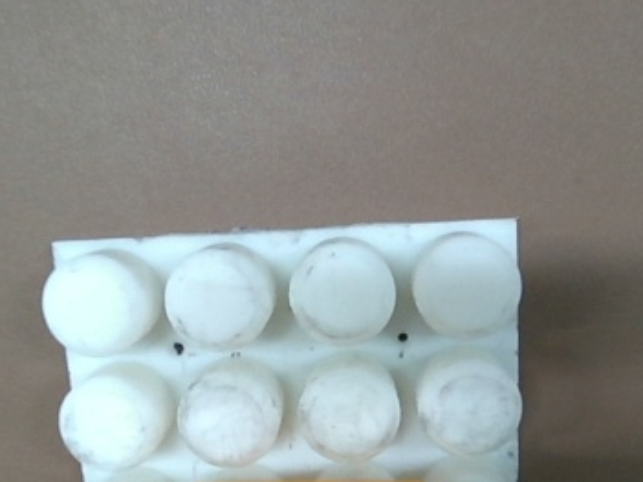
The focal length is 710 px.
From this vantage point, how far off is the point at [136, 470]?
Around 19.5 cm.
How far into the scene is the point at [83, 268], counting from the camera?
It's about 18.5 cm away.
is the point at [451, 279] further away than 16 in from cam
No
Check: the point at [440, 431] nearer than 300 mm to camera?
Yes
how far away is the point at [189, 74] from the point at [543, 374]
About 13.0 cm apart.
